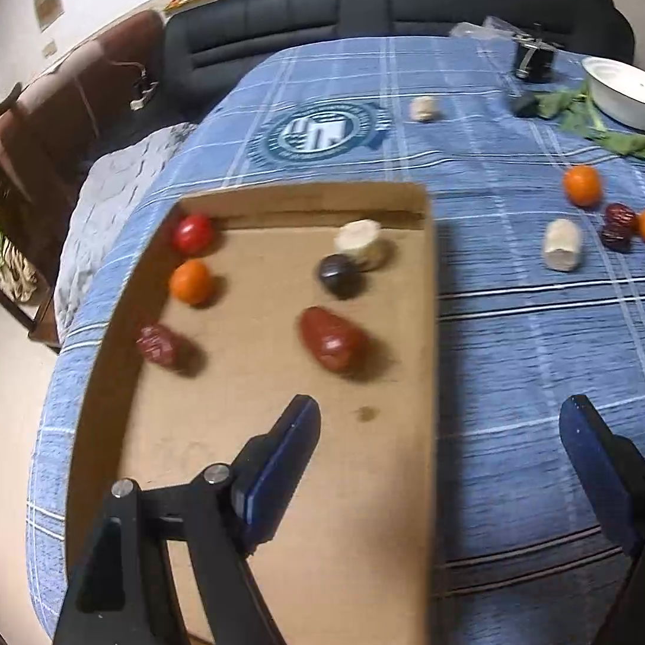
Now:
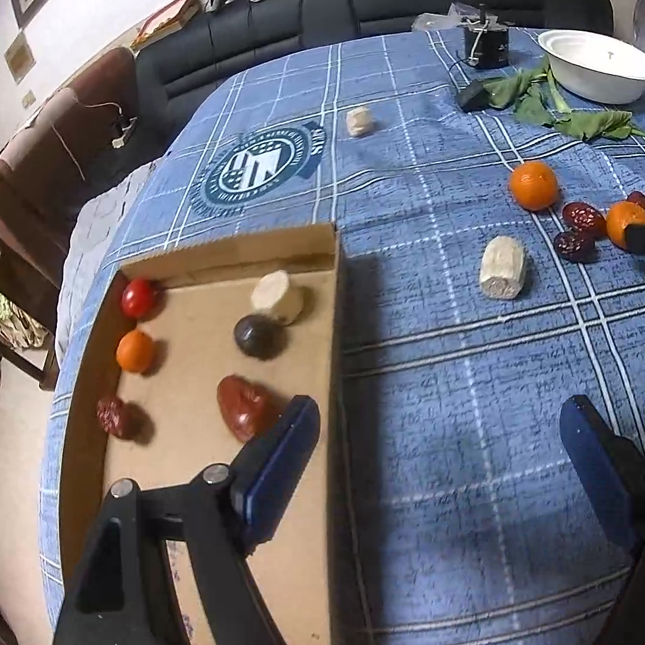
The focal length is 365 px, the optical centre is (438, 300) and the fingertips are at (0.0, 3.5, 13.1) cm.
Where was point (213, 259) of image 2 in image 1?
[289, 203]
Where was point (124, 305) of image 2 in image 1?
[179, 238]
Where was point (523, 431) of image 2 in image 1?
[580, 377]
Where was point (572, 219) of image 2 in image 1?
[614, 216]
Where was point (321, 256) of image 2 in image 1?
[402, 214]
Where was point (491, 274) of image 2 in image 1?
[555, 246]
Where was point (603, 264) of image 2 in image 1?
[636, 255]
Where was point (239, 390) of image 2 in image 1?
[326, 319]
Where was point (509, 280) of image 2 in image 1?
[570, 253]
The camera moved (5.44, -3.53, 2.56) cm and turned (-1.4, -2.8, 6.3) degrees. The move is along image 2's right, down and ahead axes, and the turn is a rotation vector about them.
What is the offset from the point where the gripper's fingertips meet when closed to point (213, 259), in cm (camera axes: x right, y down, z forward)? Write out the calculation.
Same point in image 1: (289, 203)
Lens distortion: too large to triangulate
Estimated depth ~ 21.4 cm
Right of the camera ~ -15.3 cm
Down from the camera ~ -2.8 cm
From the fingertips = (right, down, depth) - fingertips = (-15.3, -2.8, 21.4) - (0.0, 3.5, 13.1) = (-15.3, -6.3, 8.3) cm
Between the fingers? no
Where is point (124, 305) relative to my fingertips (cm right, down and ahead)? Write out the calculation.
Same point in image 1: (179, 238)
Lens distortion: too large to triangulate
Estimated depth ~ 20.1 cm
Right of the camera ~ -23.8 cm
Down from the camera ~ 0.4 cm
From the fingertips = (right, down, depth) - fingertips = (-23.8, 0.4, 20.1) - (0.0, 3.5, 13.1) = (-23.8, -3.1, 7.0) cm
Between the fingers? no
